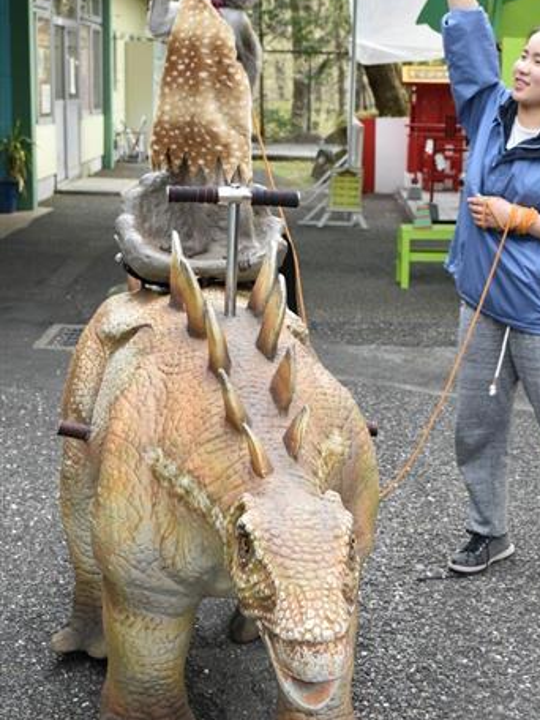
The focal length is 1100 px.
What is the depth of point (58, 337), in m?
7.484
